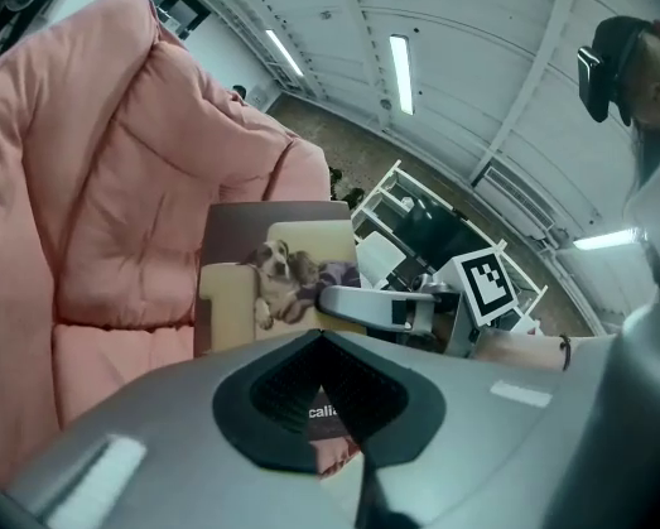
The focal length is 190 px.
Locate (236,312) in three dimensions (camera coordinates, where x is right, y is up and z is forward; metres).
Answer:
(-0.073, -0.039, 0.140)

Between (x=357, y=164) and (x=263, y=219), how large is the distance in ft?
13.616

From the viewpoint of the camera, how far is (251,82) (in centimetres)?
336.2

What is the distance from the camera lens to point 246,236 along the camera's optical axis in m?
0.160

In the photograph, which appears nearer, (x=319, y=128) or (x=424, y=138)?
(x=424, y=138)

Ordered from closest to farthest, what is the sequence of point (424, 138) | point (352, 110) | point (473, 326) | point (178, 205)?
point (473, 326)
point (178, 205)
point (424, 138)
point (352, 110)

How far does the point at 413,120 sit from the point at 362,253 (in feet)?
9.401

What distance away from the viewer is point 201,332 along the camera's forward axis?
13.2 centimetres

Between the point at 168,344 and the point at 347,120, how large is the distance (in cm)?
501.0

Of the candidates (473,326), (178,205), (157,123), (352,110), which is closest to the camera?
(473,326)

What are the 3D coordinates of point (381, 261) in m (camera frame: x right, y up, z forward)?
(0.551, 0.022, 2.004)

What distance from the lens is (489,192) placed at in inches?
101.31

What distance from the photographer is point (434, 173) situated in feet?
10.507

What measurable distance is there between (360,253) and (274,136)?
178.3 centimetres

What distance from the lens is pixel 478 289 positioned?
0.145m

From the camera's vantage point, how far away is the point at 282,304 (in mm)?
150

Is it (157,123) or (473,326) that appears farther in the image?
(157,123)

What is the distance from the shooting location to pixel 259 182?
401 mm

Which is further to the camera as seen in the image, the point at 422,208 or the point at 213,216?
the point at 422,208

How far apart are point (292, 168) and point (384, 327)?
1.450 feet

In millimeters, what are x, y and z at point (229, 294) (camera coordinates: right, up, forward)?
(-81, -26, 143)

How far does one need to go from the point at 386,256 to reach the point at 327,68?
13.160 feet

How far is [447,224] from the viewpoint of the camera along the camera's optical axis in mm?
2471
